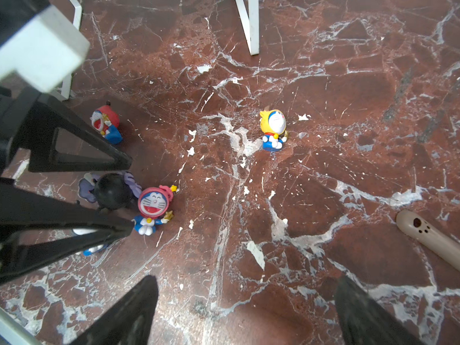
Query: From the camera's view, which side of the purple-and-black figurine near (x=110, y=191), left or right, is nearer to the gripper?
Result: Right.
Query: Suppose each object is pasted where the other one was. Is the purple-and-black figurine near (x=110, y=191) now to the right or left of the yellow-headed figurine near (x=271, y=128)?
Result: Right.
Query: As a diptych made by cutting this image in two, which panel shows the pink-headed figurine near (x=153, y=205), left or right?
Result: Left.
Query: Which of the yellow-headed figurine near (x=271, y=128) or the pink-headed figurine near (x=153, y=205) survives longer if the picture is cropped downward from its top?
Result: The pink-headed figurine.
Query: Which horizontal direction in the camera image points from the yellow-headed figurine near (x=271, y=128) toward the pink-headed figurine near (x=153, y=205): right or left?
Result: Left.
